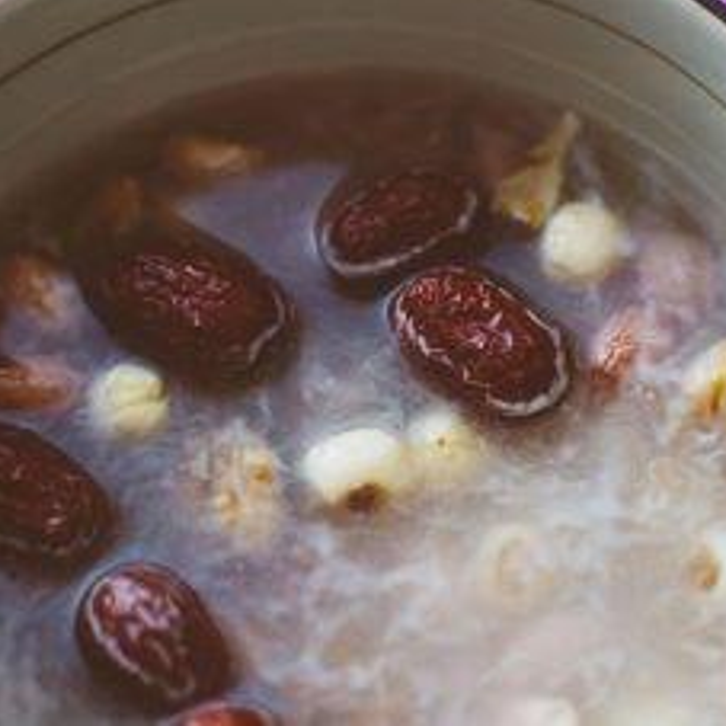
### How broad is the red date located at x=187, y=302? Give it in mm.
17 mm.

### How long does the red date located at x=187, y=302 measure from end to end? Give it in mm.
29 mm.

